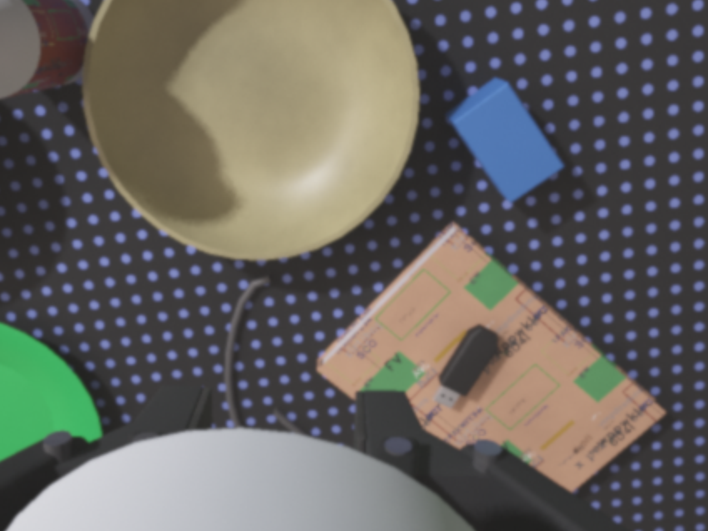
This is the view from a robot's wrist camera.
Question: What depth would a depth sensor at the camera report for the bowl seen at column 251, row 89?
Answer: 34.9 centimeters

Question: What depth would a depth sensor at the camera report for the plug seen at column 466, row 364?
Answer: 38.5 centimeters

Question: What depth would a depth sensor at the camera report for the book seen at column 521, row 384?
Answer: 40.1 centimeters

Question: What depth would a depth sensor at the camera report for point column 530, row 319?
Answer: 38.6 centimeters

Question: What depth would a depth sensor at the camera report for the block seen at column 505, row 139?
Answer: 33.4 centimeters

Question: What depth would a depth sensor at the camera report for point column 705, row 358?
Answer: 41.3 centimeters

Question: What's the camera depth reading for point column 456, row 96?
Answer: 35.6 centimeters

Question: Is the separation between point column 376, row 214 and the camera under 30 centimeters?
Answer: nope

